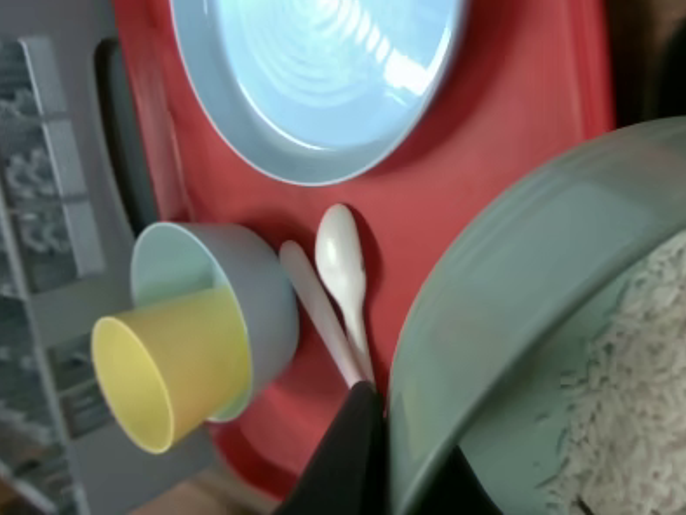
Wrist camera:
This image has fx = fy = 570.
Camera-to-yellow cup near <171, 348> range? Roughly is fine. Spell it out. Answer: Twenty-seven centimetres.
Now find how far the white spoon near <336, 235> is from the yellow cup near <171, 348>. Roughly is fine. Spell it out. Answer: Ten centimetres.
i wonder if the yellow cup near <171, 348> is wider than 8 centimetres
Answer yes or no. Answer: No.
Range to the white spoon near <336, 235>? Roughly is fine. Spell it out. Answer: Twenty-nine centimetres.
